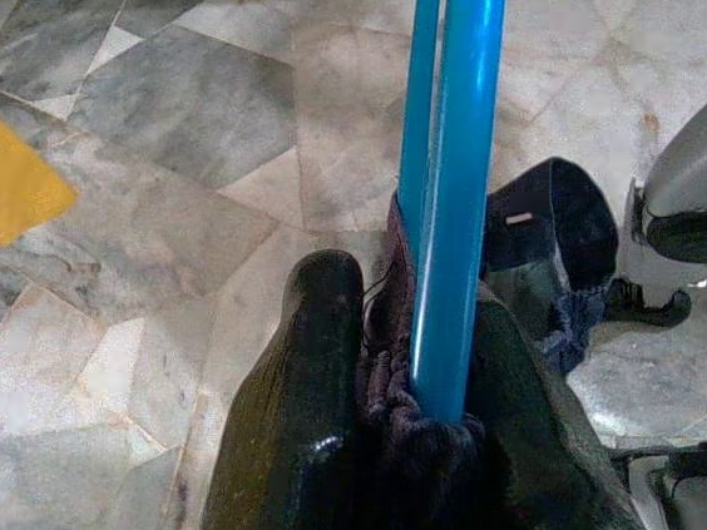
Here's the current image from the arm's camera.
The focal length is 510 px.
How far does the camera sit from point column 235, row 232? 0.888 meters
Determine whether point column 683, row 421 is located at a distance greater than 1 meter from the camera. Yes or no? no
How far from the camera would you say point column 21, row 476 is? 0.807 meters
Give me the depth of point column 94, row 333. 0.868 meters
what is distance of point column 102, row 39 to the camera 1.095 meters
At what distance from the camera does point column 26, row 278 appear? 0.926 meters
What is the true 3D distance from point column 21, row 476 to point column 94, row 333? 0.242 meters
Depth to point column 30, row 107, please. 1.061 meters
